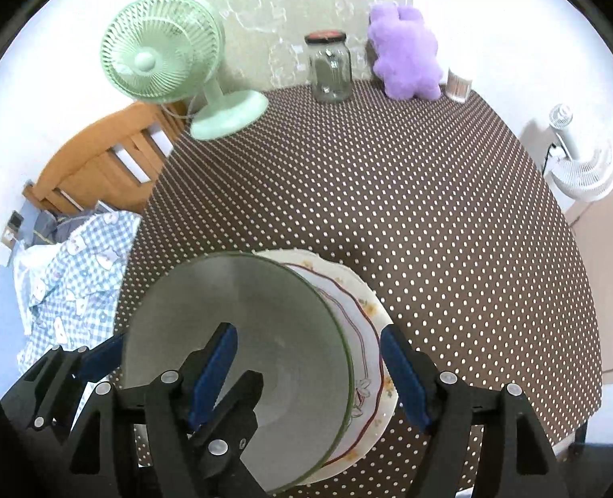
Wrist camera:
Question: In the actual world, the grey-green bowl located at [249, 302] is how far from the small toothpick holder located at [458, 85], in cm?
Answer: I'd say 54.6 centimeters.

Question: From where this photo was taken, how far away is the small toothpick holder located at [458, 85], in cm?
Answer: About 35.0 centimeters from the camera.

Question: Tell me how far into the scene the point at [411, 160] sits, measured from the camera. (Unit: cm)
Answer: 31.1 centimeters or so.

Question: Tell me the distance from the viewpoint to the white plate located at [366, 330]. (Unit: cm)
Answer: Around 17.1 centimeters.

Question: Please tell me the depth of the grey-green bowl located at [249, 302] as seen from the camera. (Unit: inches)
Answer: The depth is 5.3 inches.

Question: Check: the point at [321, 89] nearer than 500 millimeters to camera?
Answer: yes

